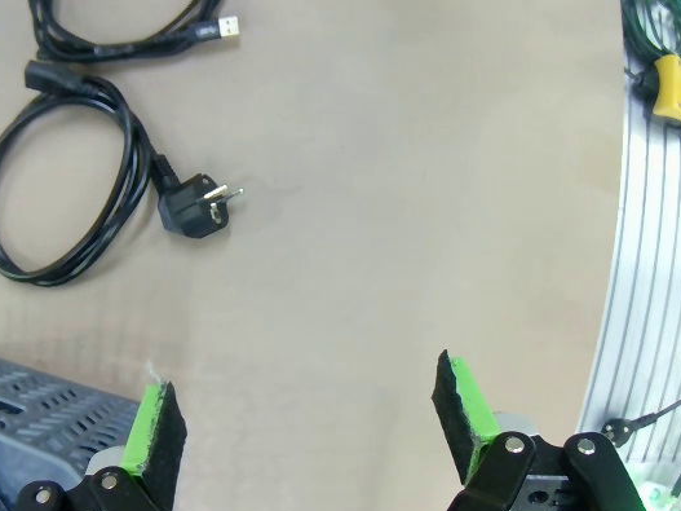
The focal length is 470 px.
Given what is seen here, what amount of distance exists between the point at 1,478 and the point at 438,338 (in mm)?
376

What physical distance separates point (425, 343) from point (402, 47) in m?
0.206

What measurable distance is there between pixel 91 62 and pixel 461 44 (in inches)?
10.61

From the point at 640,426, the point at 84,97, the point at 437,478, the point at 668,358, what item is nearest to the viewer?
the point at 84,97

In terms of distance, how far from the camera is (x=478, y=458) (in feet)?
0.321

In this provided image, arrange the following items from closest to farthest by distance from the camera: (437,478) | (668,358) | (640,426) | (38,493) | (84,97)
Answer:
(38,493), (84,97), (437,478), (640,426), (668,358)

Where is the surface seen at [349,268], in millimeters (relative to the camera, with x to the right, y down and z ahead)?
(6, 8, 307)

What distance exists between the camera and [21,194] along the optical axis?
29.7cm

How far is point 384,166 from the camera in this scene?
1.010 ft

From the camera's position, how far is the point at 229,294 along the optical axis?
30.3 centimetres

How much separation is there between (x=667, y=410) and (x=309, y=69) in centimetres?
52.7

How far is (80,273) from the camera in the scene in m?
0.287

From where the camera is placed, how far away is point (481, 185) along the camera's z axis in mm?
311

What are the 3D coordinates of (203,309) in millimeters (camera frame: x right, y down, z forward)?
(-91, 36, 302)

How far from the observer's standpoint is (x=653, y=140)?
469 mm

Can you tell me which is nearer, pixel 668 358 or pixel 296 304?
pixel 296 304

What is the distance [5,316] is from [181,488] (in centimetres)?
19.0

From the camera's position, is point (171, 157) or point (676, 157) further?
point (676, 157)

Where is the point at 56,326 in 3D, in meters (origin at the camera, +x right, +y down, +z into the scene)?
(-0.208, 0.052, 0.298)

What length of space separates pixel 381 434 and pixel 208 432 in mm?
121

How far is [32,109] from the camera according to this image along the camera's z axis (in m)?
0.284

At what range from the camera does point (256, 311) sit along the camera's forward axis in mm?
304
